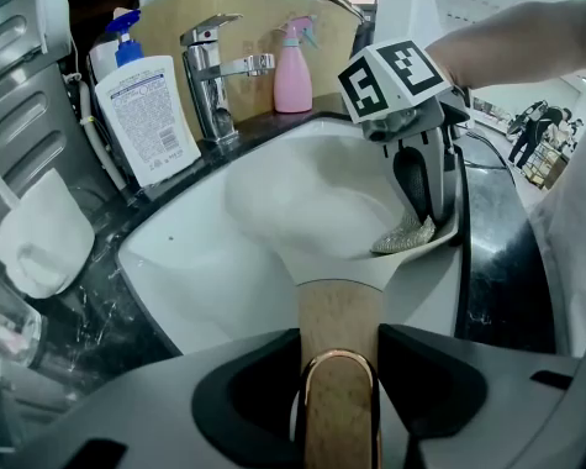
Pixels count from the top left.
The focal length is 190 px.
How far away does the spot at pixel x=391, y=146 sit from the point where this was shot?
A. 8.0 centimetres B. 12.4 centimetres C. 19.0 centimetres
C
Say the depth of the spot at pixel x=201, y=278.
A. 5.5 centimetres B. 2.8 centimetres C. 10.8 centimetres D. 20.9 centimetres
D
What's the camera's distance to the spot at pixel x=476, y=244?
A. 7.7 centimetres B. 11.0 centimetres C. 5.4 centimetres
B
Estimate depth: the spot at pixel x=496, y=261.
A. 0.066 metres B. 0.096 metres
B
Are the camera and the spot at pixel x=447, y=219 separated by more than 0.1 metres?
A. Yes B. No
A
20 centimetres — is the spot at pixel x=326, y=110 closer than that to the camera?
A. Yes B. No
B
